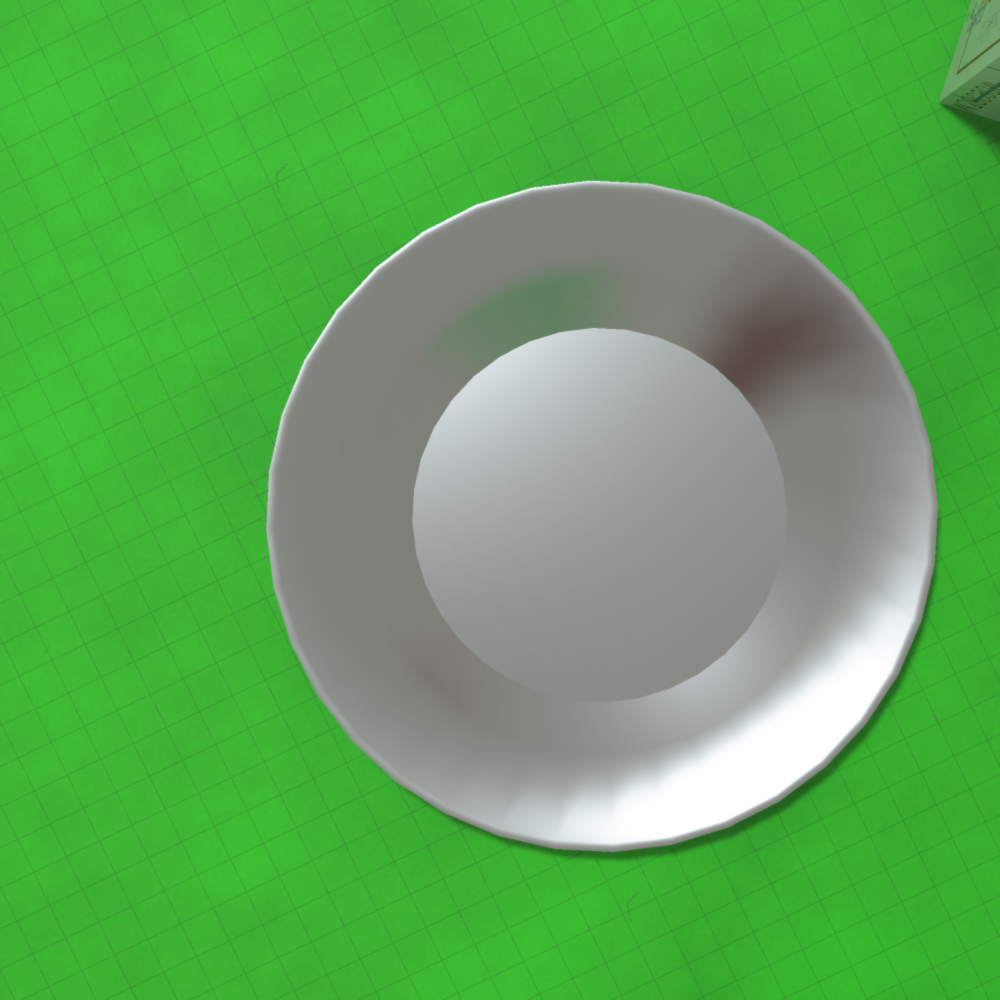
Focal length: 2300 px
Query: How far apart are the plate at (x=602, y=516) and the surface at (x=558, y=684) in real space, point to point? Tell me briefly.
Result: Approximately 2.2 inches.
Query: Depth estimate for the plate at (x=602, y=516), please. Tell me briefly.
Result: About 29.3 inches.
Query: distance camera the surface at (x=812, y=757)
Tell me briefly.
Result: Roughly 28.7 inches from the viewpoint.
